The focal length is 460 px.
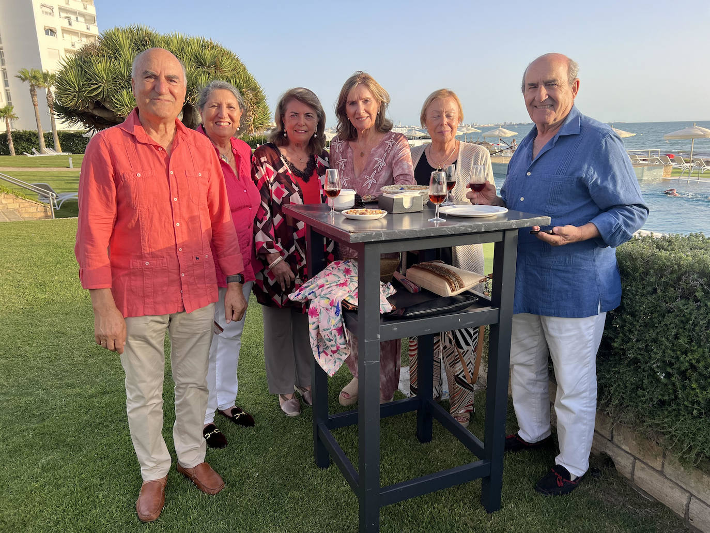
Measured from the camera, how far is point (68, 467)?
2680 millimetres

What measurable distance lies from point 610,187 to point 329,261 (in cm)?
167

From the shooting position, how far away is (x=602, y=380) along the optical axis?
2561 millimetres

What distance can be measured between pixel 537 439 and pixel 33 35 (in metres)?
75.9

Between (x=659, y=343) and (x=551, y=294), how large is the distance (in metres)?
0.56

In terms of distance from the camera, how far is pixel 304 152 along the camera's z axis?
303 centimetres

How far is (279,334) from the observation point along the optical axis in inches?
128

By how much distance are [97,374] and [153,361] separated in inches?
78.3

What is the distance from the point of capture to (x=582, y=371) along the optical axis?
2365 mm

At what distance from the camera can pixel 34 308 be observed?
5375 mm

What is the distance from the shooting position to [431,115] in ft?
10.7

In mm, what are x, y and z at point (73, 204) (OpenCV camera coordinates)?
(-9248, -2038, 15234)

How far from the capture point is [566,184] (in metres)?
2.24

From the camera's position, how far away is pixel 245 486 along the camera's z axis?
255 centimetres

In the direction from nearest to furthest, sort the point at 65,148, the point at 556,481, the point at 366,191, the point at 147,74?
the point at 147,74, the point at 556,481, the point at 366,191, the point at 65,148

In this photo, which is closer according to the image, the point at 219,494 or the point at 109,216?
the point at 109,216

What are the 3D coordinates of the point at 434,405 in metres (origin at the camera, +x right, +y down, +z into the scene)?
(0.49, 0.85, 2.83)

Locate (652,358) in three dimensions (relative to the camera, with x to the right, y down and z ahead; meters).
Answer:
(1.47, 0.45, 2.29)

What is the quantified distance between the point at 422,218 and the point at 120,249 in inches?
54.6

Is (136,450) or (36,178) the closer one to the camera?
(136,450)

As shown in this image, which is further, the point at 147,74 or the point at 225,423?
the point at 225,423

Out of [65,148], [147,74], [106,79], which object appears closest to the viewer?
[147,74]

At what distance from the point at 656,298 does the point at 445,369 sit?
1360mm
